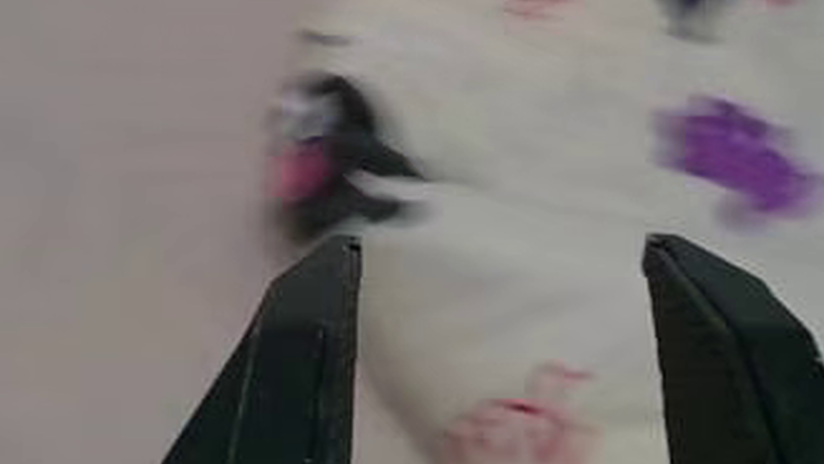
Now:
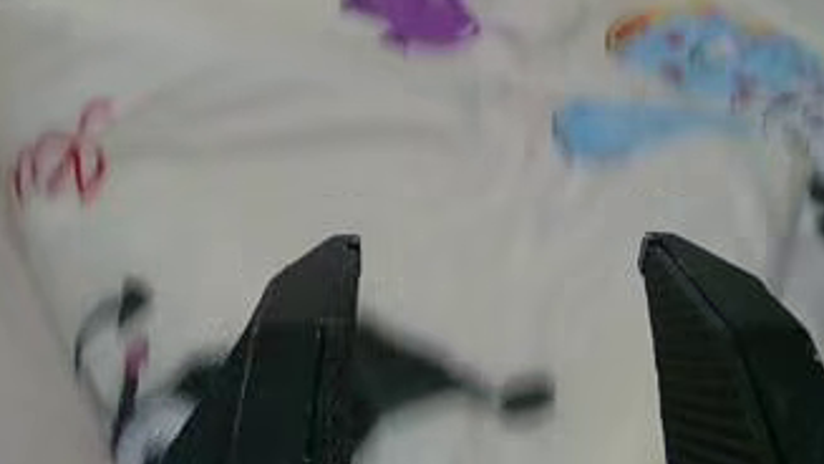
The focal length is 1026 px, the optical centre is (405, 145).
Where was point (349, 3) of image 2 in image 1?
[666, 163]
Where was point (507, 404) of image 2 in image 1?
out of view
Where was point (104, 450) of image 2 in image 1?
out of view
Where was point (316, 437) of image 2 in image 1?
on the gripper
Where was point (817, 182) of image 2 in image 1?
out of view
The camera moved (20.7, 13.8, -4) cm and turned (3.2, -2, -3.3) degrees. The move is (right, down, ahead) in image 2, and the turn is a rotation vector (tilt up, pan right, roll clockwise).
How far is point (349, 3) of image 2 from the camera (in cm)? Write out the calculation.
In image 1: (666, 163)
Lens distortion: small
Without the rotation = (666, 163) rotated by (-3.2, 2, 3.3) degrees = (702, 237)
Shift in x = 702 − 349 = 353 px
Pixels from centre = 702 − 405 = 297 px
Depth = (focal length × move right − pixels from centre × move ahead) / shift = (1026 × 20.7 − 297 × (-4)) / 353 = (21238.2 − (-1188)) / 353 = 22426.2 / 353 = 63.5 cm
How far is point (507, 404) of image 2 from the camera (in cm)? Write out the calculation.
In image 1: out of view, so can't triangulate
Depth by eye ≈ 31.9 cm
